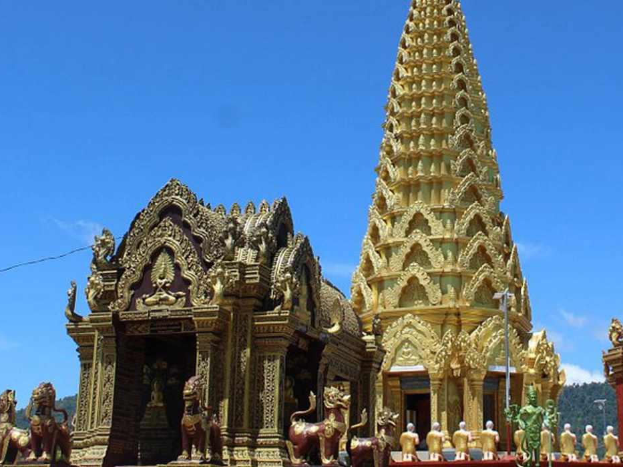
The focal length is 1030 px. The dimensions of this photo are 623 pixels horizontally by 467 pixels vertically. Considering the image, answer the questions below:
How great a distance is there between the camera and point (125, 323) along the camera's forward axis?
20.5 m

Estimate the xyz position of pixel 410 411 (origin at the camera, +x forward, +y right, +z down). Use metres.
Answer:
(40.07, 3.88, 6.98)

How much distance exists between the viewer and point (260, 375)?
768 inches

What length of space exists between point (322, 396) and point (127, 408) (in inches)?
155

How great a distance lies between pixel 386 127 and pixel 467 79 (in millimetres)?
4064

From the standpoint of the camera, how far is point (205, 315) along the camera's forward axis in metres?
19.5

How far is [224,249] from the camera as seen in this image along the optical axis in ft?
65.1

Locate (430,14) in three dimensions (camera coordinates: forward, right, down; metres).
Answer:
(45.84, 5.32, -9.83)

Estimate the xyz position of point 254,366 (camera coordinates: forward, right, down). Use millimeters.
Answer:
(19526, -1061, 2507)

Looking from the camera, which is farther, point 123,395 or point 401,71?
point 401,71

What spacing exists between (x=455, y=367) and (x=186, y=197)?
1863 centimetres

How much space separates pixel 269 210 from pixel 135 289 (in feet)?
10.3

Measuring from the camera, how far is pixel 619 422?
105 feet

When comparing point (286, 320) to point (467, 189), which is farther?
point (467, 189)

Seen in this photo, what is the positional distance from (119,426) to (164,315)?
256 cm

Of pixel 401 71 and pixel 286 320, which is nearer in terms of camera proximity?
pixel 286 320

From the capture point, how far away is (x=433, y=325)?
39.5 metres

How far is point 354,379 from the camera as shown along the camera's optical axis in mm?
24122

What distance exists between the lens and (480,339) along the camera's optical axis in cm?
3771

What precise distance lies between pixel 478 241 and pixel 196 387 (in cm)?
2350

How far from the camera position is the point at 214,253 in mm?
20045
